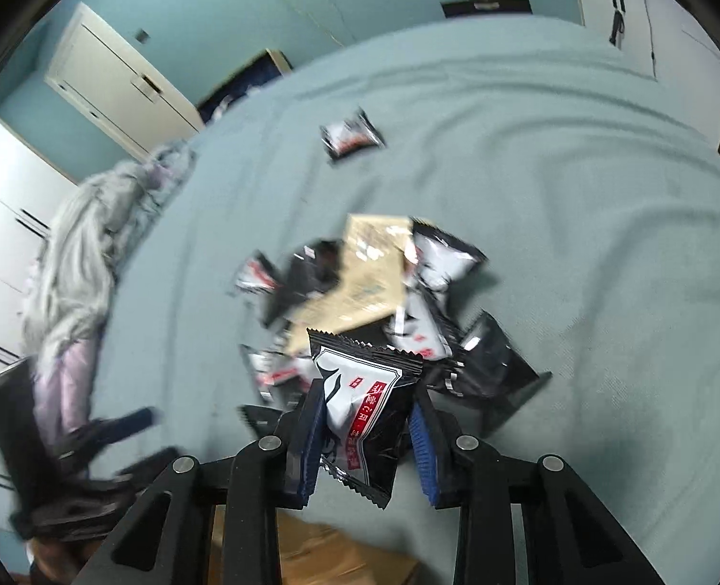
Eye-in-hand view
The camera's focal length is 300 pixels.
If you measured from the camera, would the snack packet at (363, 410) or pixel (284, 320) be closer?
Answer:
The snack packet at (363, 410) is closer to the camera.
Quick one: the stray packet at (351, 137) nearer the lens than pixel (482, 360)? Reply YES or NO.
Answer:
NO
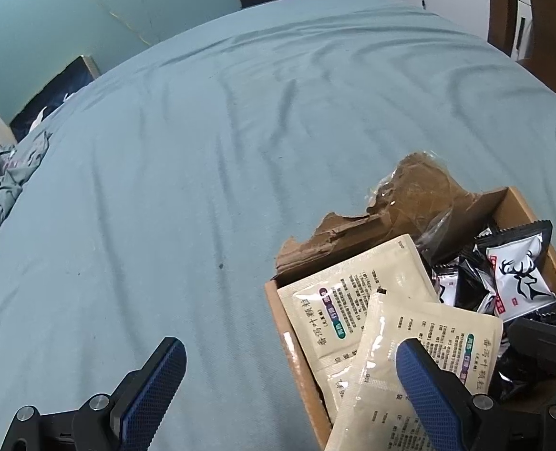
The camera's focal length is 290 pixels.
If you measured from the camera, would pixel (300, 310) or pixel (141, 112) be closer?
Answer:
Pixel (300, 310) is closer to the camera.
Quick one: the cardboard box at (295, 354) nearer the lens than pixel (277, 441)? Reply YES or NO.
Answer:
YES
